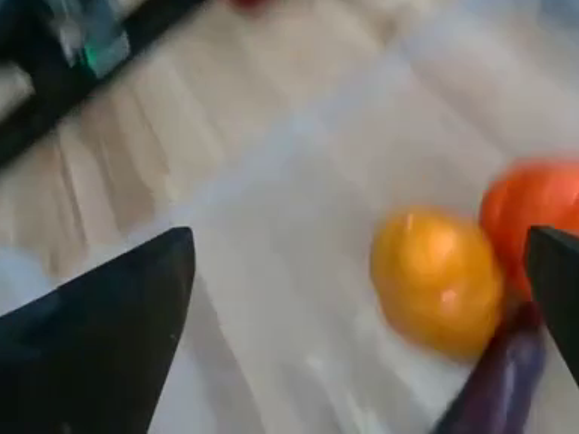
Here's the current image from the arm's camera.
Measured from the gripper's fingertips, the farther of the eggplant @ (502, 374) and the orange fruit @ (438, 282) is the eggplant.
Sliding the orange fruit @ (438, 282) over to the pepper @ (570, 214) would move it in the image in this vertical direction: up.
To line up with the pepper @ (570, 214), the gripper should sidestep right.
